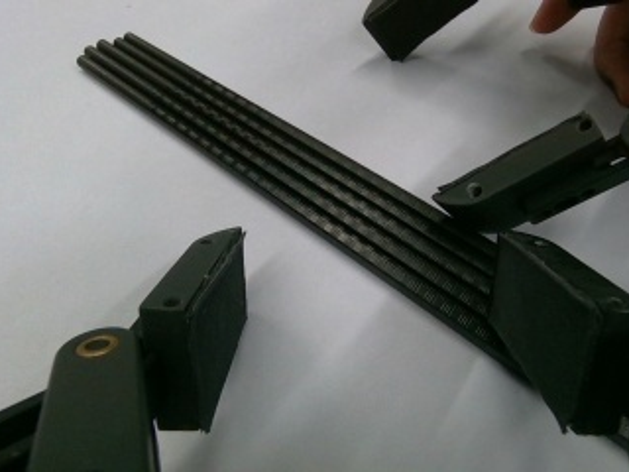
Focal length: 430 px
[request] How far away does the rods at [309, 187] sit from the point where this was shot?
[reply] I'd say 12.4 centimeters.
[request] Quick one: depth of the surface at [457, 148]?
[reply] The depth is 13.9 centimeters.
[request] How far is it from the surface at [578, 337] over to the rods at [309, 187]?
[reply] Roughly 8.0 centimeters in a straight line.
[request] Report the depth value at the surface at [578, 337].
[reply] Approximately 6.2 centimeters.
